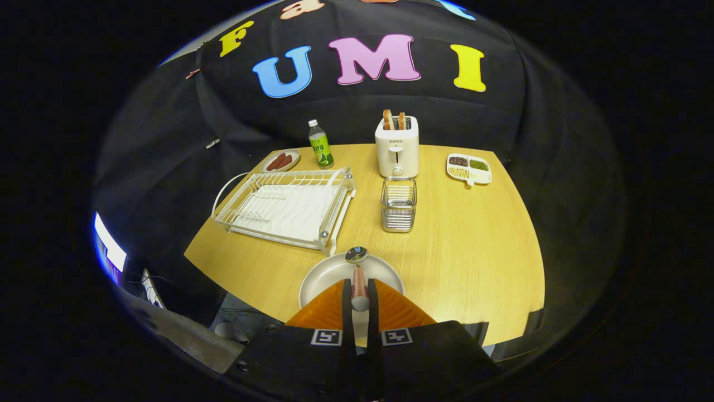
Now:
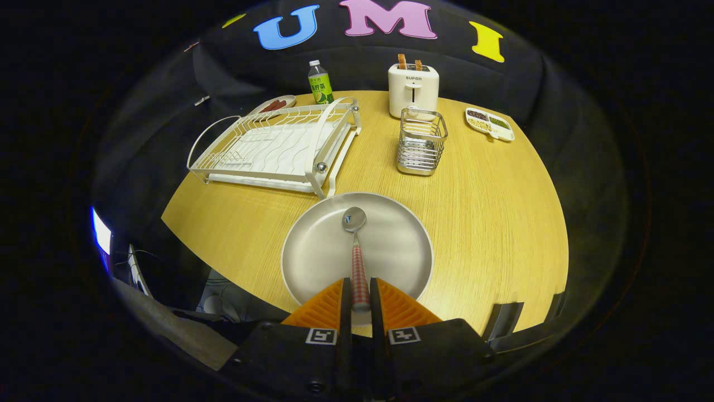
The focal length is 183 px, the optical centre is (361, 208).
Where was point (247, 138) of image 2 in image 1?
[261, 194]
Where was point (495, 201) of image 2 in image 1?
[464, 246]
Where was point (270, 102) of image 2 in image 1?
[277, 155]
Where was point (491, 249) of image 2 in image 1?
[457, 285]
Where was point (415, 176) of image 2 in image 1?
[397, 233]
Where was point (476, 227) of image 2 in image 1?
[444, 269]
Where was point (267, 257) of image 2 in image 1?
[288, 295]
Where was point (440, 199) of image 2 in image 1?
[415, 249]
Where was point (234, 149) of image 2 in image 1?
[251, 206]
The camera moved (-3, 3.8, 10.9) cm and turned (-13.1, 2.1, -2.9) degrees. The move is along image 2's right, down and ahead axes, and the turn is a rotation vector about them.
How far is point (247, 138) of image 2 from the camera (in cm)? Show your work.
Match in image 1: (261, 194)
Lens distortion: too large to triangulate
Depth by eye ≈ 46.5 cm
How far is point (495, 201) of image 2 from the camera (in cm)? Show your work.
Match in image 1: (464, 246)
Lens distortion: too large to triangulate
Depth by eye ≈ 26.6 cm
